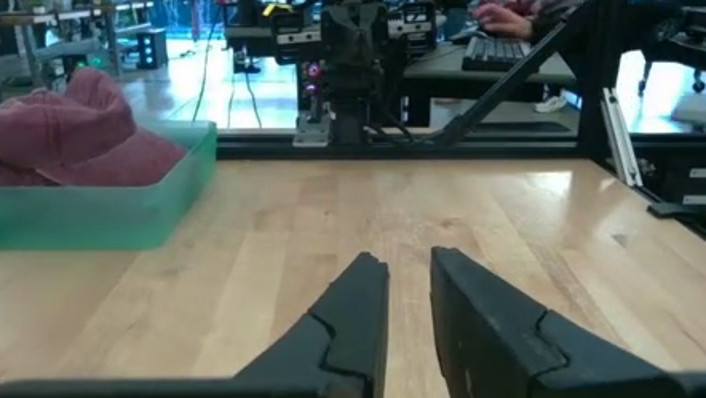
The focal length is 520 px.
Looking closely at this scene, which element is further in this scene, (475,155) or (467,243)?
(475,155)

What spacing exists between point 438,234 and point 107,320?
30.8cm

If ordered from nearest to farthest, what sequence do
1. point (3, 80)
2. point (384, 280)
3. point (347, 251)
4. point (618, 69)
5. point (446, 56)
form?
point (384, 280) → point (347, 251) → point (618, 69) → point (446, 56) → point (3, 80)

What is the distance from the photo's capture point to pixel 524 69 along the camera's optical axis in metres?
0.710

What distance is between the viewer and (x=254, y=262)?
0.479m

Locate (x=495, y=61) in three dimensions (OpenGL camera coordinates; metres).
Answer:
(0.291, 0.280, -1.036)

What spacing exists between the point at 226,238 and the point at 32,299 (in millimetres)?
171

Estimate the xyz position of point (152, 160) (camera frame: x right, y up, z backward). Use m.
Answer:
(-0.212, 0.041, -0.546)

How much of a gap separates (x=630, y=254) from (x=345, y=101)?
422 mm

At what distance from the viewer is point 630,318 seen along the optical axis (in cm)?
39.5

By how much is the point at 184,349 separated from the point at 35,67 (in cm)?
473.3

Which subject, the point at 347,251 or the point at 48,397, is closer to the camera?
the point at 48,397

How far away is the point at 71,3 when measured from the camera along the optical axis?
4316mm

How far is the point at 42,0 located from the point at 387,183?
460.1 cm

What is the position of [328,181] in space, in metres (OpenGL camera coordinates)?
(-0.031, 0.023, -0.665)

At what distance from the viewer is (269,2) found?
3.785ft

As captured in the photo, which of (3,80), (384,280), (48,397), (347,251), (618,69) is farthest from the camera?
(3,80)

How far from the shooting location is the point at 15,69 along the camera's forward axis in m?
4.225

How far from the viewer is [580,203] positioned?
0.597 m

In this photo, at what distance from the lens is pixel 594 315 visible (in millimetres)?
399

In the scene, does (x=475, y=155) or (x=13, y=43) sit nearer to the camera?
(x=475, y=155)

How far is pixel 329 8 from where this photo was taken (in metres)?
0.535
